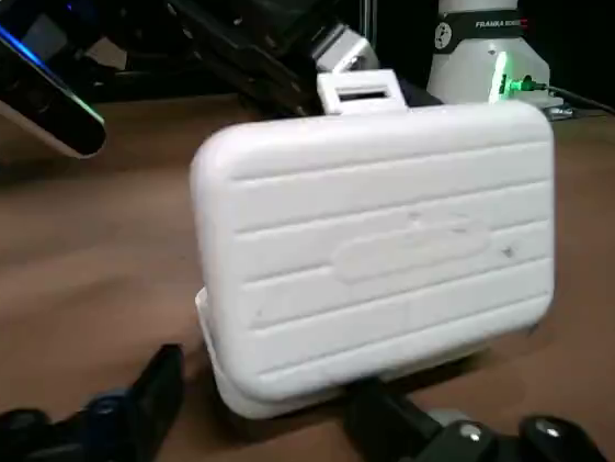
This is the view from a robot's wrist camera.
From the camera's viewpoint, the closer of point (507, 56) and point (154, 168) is point (154, 168).
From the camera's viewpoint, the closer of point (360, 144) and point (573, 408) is point (360, 144).
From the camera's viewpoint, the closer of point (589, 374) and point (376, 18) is point (589, 374).
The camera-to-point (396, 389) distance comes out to 15.3 centimetres.
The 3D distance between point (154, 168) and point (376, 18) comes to 102.9 centimetres.
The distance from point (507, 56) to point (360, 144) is 61.2 centimetres.
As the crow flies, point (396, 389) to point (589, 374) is 7.1 centimetres.
